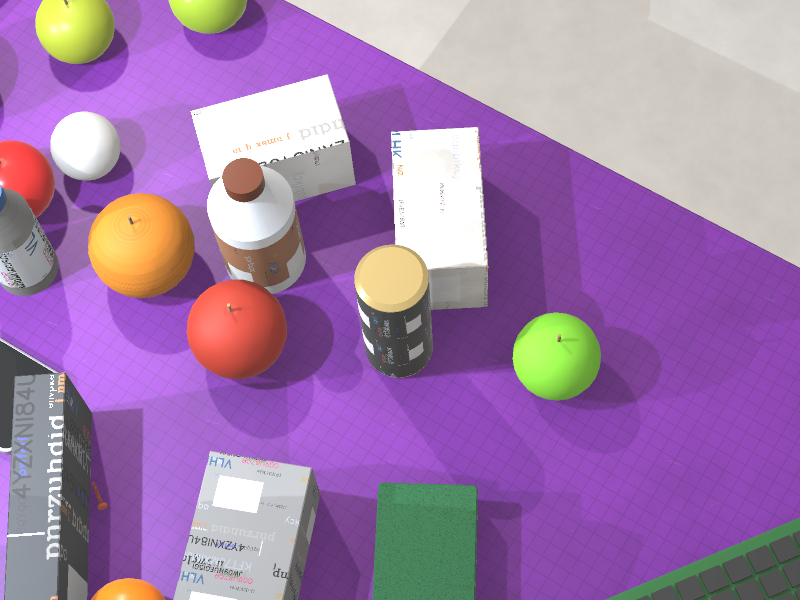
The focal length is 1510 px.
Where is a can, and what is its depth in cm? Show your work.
Position in the image: (395, 310)
Endpoints: (360, 313), (430, 308)
Apparent size = √((430 - 360)² + (313 - 308)²) = 70 px
True size ≈ 5.1 cm
Distance from the camera = focal length · true size / apparent size = 1510 · 5.1 / 70 = 110.0 cm
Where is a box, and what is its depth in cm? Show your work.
Position in the image: (443, 211)
Endpoints: (434, 129), (444, 308)
Apparent size = √((444 - 434)² + (308 - 129)²) = 179 px
True size ≈ 14.1 cm
Distance from the camera = focal length · true size / apparent size = 1510 · 14.1 / 179 = 118.9 cm
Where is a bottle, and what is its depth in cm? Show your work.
Position in the image: (257, 225)
Endpoints: (216, 239), (296, 212)
Apparent size = √((296 - 216)² + (239 - 212)²) = 84 px
True size ≈ 6.4 cm
Distance from the camera = focal length · true size / apparent size = 1510 · 6.4 / 84 = 115.0 cm
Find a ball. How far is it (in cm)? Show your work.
Position in the image: (85, 146)
Endpoints: (60, 121), (109, 170)
Apparent size = √((109 - 60)² + (170 - 121)²) = 69 px
True size ≈ 5.6 cm
Distance from the camera = focal length · true size / apparent size = 1510 · 5.6 / 69 = 122.6 cm
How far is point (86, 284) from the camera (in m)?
1.23
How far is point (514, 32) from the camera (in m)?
2.14
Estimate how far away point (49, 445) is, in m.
1.08
